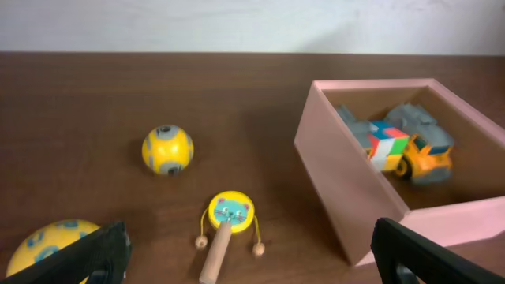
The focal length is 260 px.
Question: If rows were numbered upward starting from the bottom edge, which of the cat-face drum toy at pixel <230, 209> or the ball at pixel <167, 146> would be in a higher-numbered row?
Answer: the ball

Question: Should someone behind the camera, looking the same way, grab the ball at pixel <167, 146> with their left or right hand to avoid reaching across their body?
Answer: left

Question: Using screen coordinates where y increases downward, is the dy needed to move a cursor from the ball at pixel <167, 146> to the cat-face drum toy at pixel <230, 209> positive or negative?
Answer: positive

